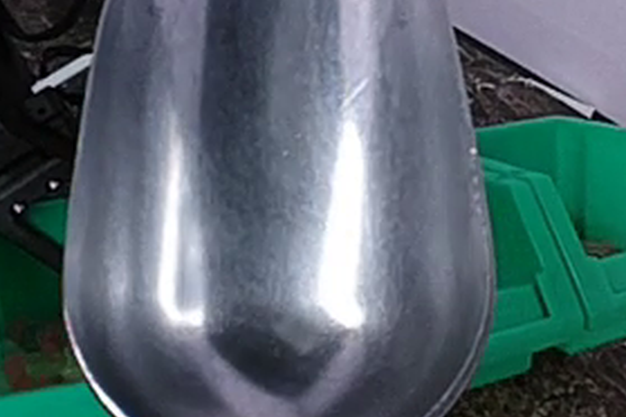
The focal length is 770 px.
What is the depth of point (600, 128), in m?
0.40
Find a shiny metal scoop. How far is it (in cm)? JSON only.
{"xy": [279, 290], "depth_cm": 9.5}
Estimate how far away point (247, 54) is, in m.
0.11
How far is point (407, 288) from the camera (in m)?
0.10
